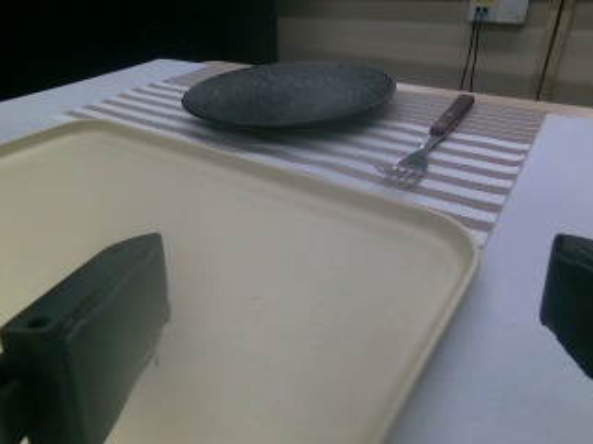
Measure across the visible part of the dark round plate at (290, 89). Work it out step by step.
Real size ~ 20.2 cm
Opposite edges: (186, 94), (393, 94)
Size in the image = 393 - 186 = 207 px
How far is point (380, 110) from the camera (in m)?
0.393
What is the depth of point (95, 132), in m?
0.372
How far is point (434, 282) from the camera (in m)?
0.186
